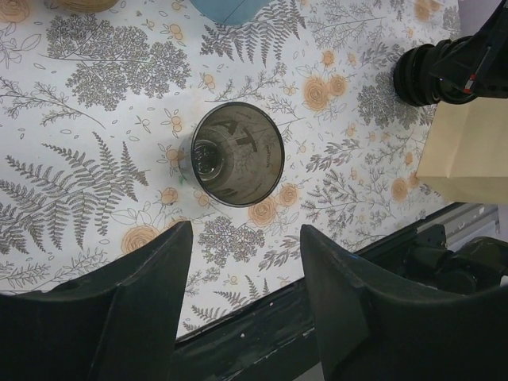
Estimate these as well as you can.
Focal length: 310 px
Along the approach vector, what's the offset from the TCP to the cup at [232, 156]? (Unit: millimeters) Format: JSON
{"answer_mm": 172}
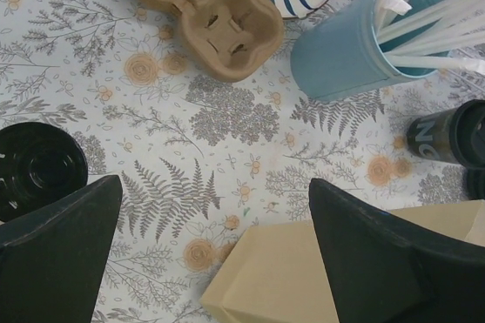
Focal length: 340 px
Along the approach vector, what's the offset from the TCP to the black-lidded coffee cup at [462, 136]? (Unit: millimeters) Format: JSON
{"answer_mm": 196}
